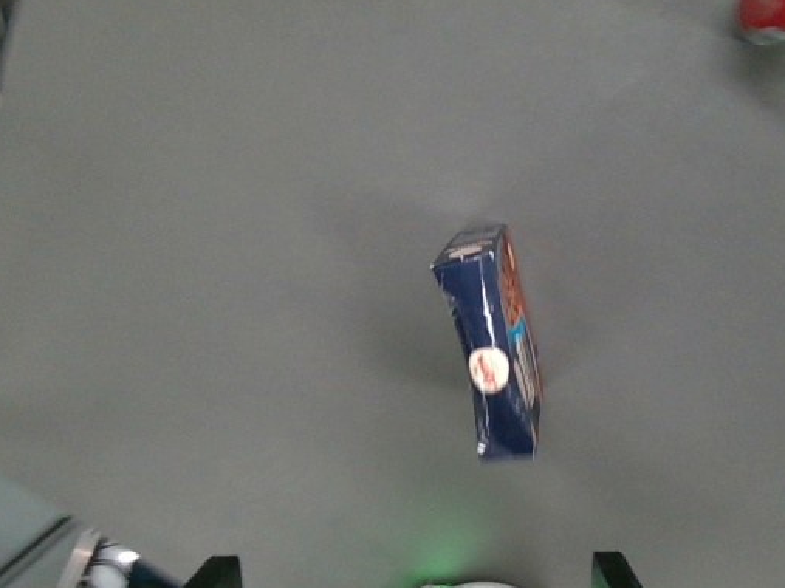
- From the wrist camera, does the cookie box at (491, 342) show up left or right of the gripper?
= right
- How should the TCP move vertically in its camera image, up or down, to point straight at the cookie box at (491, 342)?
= up
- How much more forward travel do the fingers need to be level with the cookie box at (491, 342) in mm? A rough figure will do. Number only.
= 207
